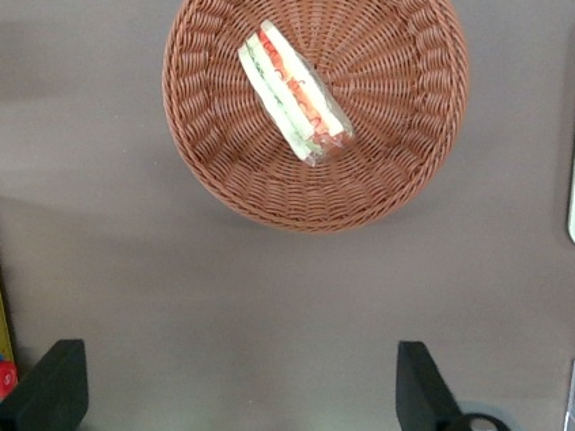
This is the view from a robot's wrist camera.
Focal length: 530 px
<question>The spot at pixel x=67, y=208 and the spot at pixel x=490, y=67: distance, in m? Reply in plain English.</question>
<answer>Roughly 0.496 m.</answer>
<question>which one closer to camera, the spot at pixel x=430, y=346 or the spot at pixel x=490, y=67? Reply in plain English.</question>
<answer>The nearer one is the spot at pixel x=490, y=67.</answer>
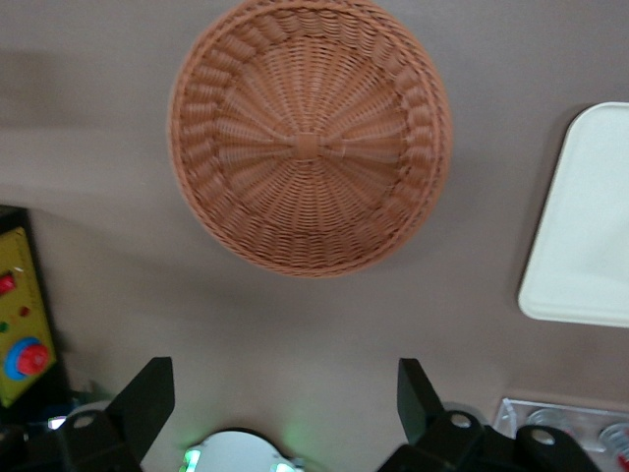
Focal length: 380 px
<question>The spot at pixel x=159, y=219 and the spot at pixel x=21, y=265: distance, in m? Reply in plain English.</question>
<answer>Roughly 0.202 m.</answer>
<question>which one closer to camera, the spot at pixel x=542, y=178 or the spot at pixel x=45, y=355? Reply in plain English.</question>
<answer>The nearer one is the spot at pixel x=542, y=178.</answer>
